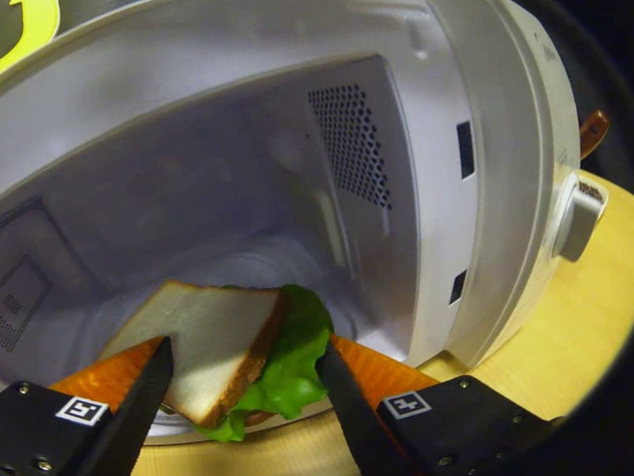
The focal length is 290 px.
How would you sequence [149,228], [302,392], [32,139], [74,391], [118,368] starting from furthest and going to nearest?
1. [149,228]
2. [302,392]
3. [118,368]
4. [74,391]
5. [32,139]

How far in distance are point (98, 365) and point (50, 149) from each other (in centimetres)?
10.8

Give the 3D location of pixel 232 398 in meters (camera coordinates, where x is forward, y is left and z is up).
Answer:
(0.114, 0.035, -0.092)

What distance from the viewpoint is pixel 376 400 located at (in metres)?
0.087

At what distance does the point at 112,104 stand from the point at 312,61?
2.18 inches

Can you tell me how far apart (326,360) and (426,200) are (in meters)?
0.096

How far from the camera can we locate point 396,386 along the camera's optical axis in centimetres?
9.6

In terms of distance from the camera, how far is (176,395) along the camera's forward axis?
4.27 inches

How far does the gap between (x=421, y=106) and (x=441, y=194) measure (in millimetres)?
39

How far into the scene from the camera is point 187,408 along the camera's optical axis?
103 millimetres

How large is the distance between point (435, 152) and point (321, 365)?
123 millimetres

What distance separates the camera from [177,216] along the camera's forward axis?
0.990 feet

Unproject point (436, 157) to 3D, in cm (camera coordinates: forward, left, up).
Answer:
(9.4, -4.6, 3.2)

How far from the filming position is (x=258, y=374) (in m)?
0.130

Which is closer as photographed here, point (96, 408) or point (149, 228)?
point (96, 408)

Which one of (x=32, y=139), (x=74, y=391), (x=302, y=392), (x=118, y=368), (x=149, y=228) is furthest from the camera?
(x=149, y=228)

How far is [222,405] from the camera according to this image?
0.107 meters

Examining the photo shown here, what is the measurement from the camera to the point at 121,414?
5.8cm

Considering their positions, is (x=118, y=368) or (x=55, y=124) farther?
(x=118, y=368)

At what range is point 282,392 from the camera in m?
0.124

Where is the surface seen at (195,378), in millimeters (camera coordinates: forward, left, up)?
(117, 57, -84)
